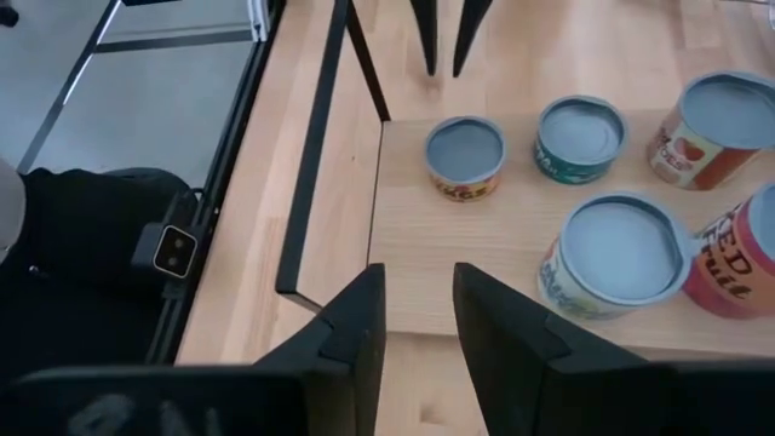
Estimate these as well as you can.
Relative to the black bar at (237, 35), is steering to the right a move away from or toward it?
away from
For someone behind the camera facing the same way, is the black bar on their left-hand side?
yes
